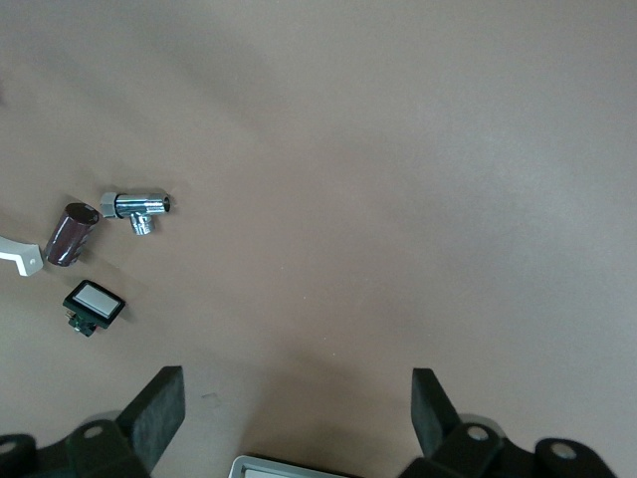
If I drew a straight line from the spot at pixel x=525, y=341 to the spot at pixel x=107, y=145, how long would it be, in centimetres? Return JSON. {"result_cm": 47.3}
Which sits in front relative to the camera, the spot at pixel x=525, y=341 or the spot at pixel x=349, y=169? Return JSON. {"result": "spot at pixel x=349, y=169"}
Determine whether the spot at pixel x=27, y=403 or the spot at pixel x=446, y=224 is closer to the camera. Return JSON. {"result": "spot at pixel x=446, y=224"}
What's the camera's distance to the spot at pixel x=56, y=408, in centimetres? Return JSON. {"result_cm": 51.0}
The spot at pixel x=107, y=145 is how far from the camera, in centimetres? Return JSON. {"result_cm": 34.7}
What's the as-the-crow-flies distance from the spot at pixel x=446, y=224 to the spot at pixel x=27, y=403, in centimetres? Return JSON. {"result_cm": 57.6}
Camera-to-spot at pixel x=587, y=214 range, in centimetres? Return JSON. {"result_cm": 35.8}
